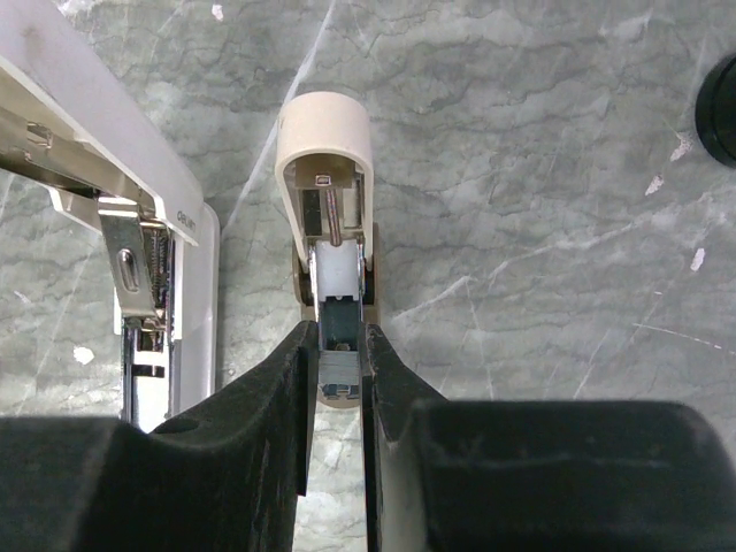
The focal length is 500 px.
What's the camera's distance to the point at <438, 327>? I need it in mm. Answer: The camera is 183 millimetres from the point at <438, 327>.
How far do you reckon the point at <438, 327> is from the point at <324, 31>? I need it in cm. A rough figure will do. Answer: Estimated: 11 centimetres.
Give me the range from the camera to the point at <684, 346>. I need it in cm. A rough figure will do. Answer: 19 centimetres from the camera.
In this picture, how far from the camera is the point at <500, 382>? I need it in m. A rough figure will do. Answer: I'd estimate 0.19 metres.
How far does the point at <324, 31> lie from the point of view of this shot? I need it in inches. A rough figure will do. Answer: Maybe 7 inches.
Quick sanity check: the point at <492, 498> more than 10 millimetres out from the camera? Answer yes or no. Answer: yes
